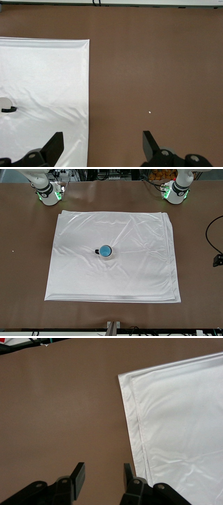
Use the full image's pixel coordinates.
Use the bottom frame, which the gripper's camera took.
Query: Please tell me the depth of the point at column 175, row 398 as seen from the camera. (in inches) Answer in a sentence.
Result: The camera is separated from the point at column 175, row 398 by 19.1 in.
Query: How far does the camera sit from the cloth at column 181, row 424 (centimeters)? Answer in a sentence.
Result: In camera coordinates, the cloth at column 181, row 424 has a depth of 50.0 cm.
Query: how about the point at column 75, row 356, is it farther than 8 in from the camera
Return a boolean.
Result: True
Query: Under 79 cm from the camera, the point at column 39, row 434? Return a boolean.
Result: True
